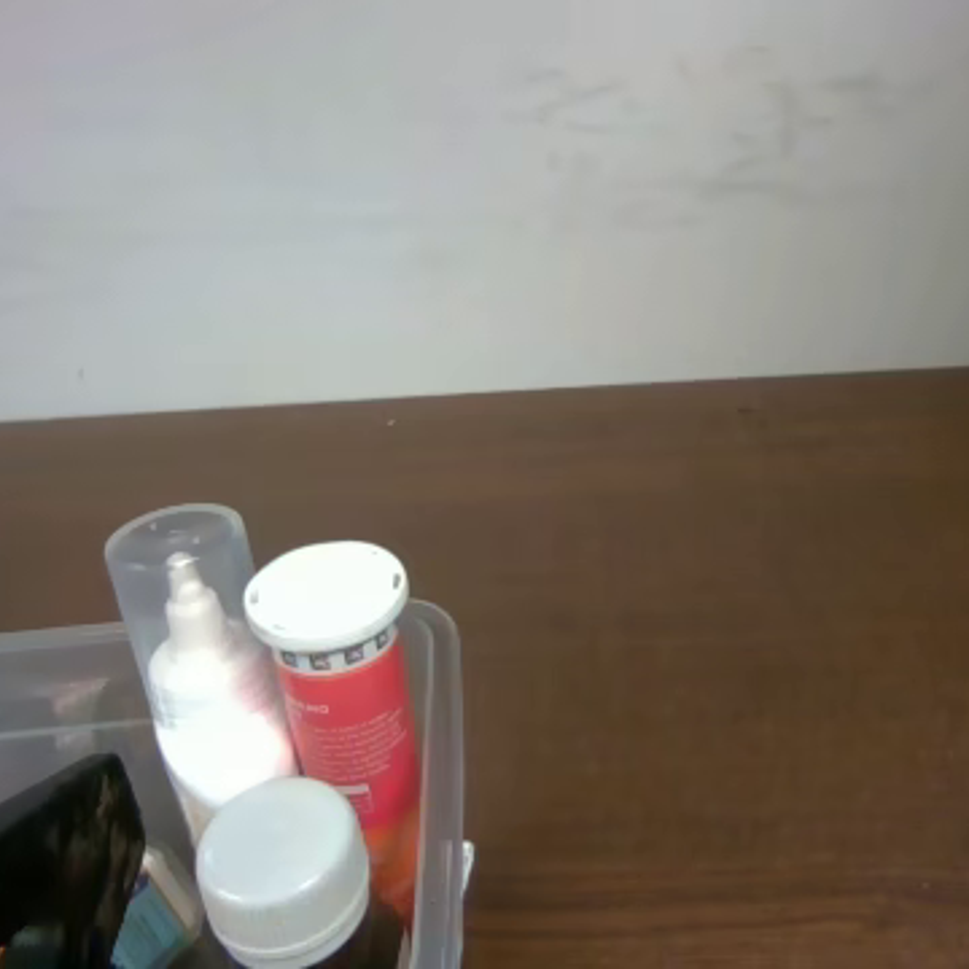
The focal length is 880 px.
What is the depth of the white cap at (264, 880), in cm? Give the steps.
Real size ≈ 2.8 cm
Endpoints: (205, 901), (363, 848)
Apparent size = √((363 − 205)² + (901 − 848)²) = 167 px
Distance = focal length × real size ÷ apparent size = 880 × 2.8 ÷ 167 = 14.8 cm
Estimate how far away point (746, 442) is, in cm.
54.7
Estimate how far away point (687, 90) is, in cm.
54.6
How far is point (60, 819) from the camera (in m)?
0.076
